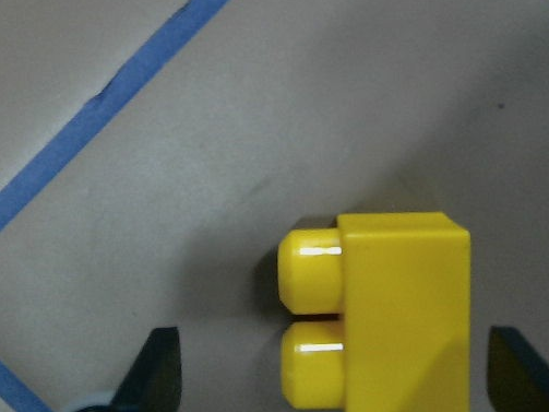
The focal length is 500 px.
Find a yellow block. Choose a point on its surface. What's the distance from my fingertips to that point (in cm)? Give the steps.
Where the fingertips would meet: at (337, 334), depth ≈ 16.0 cm
Yellow block: at (389, 271), depth ≈ 14.8 cm
Forward = object depth - fingertip depth = 14.8 - 16.0 = -1.2 cm
Right of the fingertips ≈ 1.4 cm
Down from the fingertips ≈ -2.3 cm
Total distance = sqrt(forward^2 + right^2 + down^2) = sqrt((-1.2)^2 + 1.4^2 + (-2.3)^2) = 2.9 cm
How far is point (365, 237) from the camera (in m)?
0.15
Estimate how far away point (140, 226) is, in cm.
17.6
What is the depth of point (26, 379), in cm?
18.1
